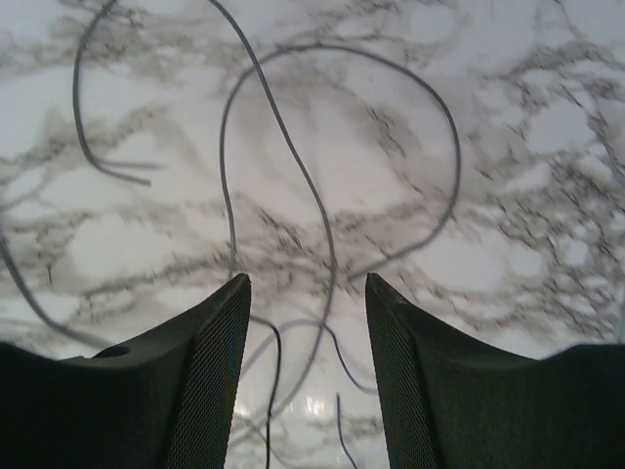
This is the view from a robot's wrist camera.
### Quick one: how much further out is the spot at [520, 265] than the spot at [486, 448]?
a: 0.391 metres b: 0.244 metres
b

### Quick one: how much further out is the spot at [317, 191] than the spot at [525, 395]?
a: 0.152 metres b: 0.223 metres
b

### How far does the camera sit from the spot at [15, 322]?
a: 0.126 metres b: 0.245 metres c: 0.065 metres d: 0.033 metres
b

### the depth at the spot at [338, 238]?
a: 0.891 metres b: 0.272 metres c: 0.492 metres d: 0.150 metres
b

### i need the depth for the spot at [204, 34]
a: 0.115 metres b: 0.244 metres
b

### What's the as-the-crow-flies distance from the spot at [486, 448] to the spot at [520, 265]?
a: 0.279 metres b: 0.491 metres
a

